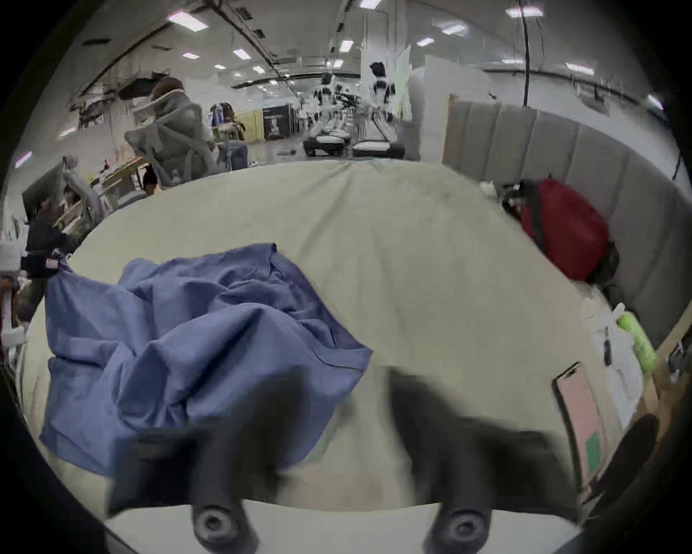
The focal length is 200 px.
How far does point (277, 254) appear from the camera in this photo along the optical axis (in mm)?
258

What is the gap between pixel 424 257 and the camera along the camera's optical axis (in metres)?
0.281

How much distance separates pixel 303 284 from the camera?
22.0 cm

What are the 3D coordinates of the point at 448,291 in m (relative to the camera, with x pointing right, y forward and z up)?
(0.126, 0.232, -0.018)

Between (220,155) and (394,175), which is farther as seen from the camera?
(220,155)

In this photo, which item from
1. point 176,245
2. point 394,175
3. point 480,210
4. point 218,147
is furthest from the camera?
point 218,147

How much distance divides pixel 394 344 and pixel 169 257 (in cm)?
39.3

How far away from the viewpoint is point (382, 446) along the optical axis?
0.384 ft

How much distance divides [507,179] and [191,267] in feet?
2.762

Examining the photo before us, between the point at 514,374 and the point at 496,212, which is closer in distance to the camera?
the point at 514,374

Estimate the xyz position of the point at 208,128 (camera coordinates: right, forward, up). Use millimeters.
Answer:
(-789, 794, 857)

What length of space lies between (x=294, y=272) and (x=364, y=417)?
169 mm

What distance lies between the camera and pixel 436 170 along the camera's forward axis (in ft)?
2.371

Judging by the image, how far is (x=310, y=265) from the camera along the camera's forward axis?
265 millimetres

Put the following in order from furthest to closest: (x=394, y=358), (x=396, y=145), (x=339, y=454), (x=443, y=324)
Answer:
1. (x=396, y=145)
2. (x=443, y=324)
3. (x=394, y=358)
4. (x=339, y=454)

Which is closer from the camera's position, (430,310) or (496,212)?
(430,310)

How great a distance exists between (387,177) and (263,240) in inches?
17.77

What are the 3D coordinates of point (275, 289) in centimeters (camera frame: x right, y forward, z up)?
(-6.4, 18.0, -1.1)

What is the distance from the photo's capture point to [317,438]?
0.119m

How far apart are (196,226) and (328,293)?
14.18 inches

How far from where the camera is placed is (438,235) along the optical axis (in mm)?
328

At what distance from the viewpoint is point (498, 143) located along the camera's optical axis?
465 mm

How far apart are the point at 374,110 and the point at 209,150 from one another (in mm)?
2106
